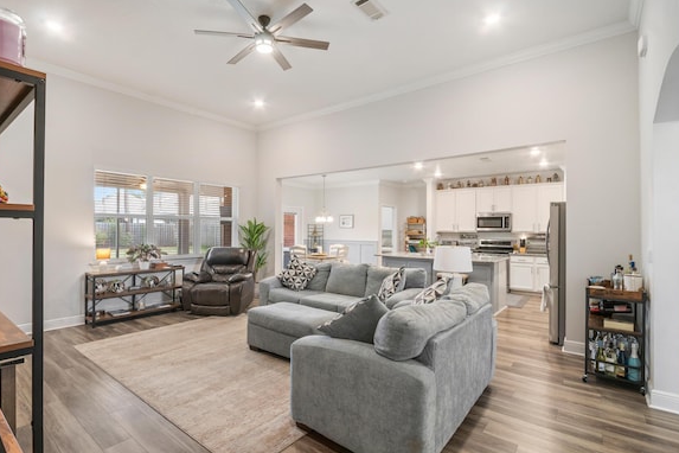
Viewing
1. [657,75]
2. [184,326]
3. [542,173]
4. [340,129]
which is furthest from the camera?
[542,173]

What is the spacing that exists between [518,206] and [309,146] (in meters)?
5.21

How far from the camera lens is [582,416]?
258 cm

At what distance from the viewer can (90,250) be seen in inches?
191

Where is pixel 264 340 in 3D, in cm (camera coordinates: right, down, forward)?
(-78, 119, 367)

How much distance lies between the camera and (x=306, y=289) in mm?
4910

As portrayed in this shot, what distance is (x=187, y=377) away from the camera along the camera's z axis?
3.10 meters

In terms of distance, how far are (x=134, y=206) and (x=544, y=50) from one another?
5.80m

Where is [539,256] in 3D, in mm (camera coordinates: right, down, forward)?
(4288, 653, 7755)

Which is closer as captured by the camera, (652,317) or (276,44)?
(652,317)

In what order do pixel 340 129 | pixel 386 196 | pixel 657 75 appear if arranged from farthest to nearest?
pixel 386 196 → pixel 340 129 → pixel 657 75

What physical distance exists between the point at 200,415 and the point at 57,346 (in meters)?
2.48

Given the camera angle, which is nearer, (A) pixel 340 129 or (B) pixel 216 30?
(B) pixel 216 30

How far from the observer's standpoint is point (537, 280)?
304 inches

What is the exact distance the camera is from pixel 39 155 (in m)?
1.00

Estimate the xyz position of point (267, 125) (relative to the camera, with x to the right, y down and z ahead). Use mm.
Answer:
(-1384, -1930, 6810)

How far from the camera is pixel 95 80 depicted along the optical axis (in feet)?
15.8

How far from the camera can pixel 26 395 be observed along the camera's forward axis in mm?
2686

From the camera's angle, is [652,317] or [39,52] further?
[39,52]

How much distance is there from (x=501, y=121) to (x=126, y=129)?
513 centimetres

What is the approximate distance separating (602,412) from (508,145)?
2.78 metres

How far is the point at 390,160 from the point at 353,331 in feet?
11.3

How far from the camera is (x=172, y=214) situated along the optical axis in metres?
5.88
